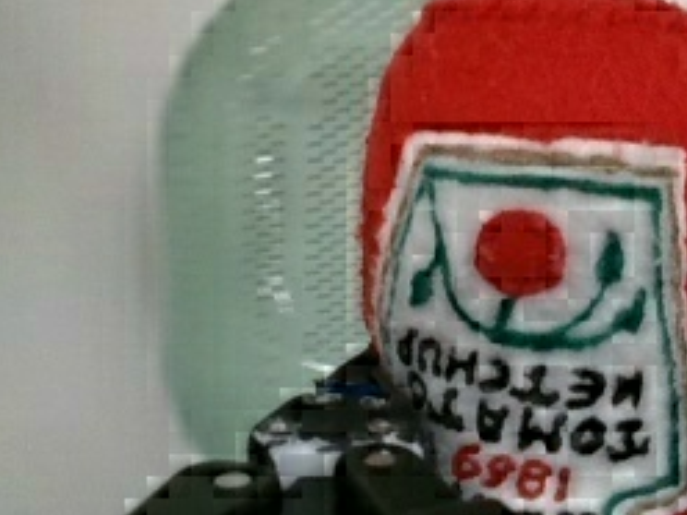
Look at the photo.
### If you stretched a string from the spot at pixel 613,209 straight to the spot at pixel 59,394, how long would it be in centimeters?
31.9 cm.

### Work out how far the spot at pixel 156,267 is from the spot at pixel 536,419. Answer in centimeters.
27.7 cm.

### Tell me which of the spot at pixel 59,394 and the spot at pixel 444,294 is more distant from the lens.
The spot at pixel 59,394.

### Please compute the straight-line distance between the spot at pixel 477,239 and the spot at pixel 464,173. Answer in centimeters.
1.1 cm.

